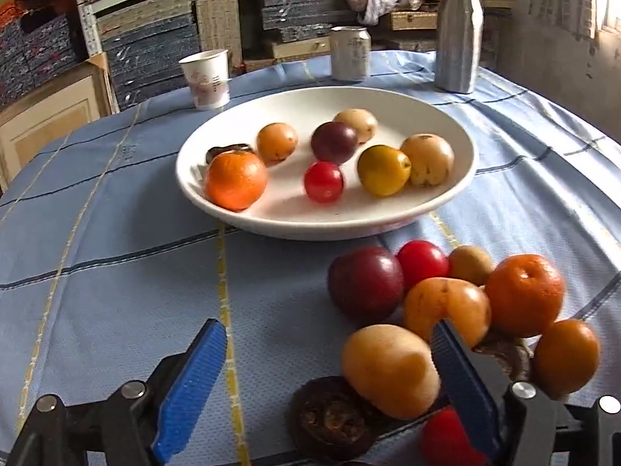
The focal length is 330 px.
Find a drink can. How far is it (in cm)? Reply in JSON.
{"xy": [349, 52], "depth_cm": 45.1}
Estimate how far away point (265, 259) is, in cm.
21.5
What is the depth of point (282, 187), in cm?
26.0
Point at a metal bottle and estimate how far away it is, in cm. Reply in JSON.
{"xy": [459, 30], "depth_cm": 38.9}
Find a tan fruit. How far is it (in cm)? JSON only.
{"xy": [388, 377], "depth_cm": 11.7}
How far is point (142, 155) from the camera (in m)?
0.352
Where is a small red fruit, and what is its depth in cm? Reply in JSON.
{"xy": [323, 181], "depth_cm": 22.3}
